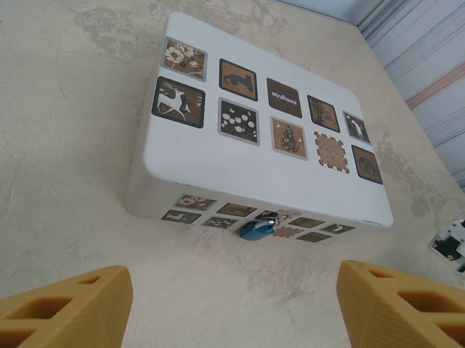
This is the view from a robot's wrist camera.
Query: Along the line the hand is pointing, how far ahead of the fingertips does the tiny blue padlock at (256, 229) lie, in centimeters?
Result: In the pointing direction, the distance still to close between the jaws and the tiny blue padlock at (256, 229) is 14.0 cm.
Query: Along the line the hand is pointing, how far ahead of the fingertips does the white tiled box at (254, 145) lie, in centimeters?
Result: In the pointing direction, the distance still to close between the jaws and the white tiled box at (254, 145) is 14.8 cm.
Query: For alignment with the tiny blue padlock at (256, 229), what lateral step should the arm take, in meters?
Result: The left/right gap between the gripper fingers and the tiny blue padlock at (256, 229) measures 0.022 m right.
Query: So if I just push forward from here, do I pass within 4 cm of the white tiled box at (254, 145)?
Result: Yes.
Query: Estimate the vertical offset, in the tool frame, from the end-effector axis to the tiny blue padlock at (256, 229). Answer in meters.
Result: The gripper's vertical error to the tiny blue padlock at (256, 229), expressed in its own frame, is 0.088 m down.
